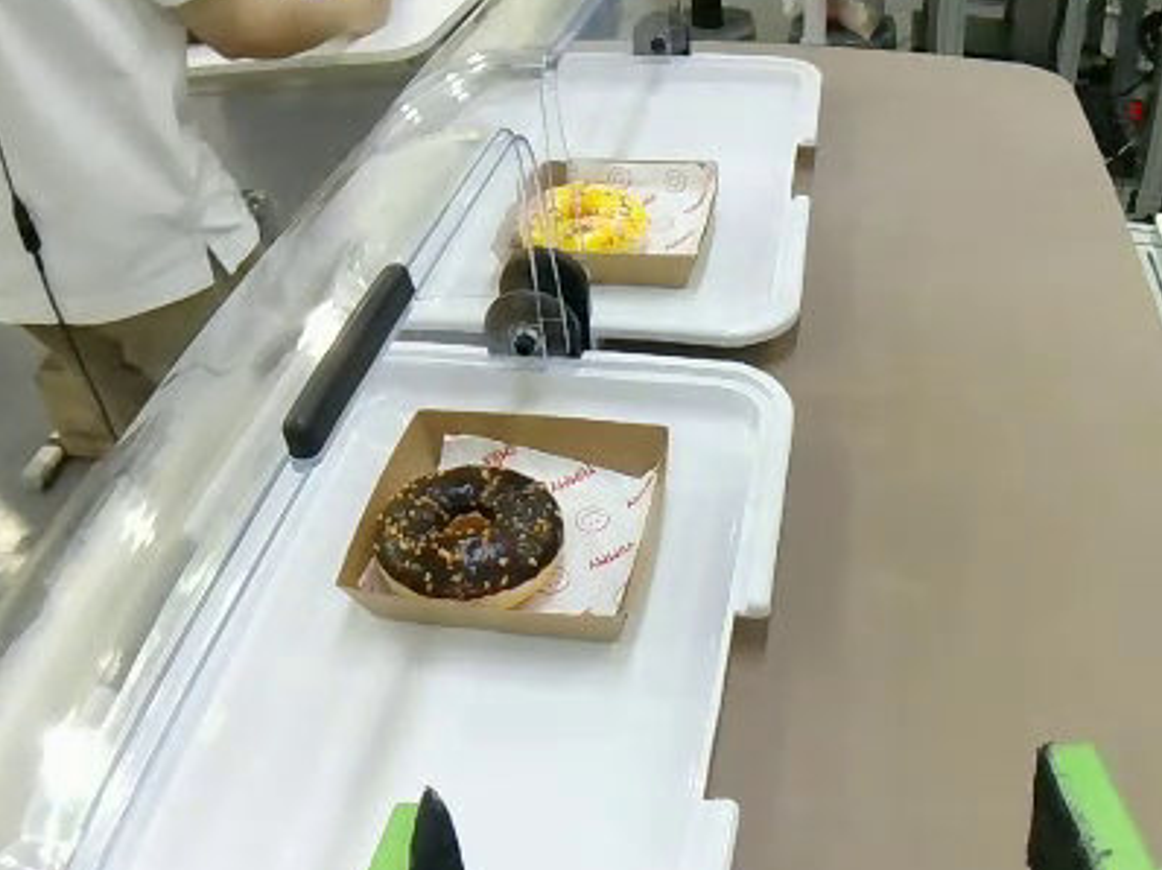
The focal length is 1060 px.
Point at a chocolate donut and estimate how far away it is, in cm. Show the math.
Pixel: (465, 535)
Opposite edges: (380, 524), (563, 544)
Size in pixels = sqrt((563 - 380)^2 + (544 - 524)^2) = 184 px
True size: about 9.2 cm
Depth = focal length * true size / size in pixels = 1060 * 9.2 / 184 = 53.0 cm
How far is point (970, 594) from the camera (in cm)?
50.9
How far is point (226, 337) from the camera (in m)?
0.394
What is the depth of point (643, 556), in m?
0.516
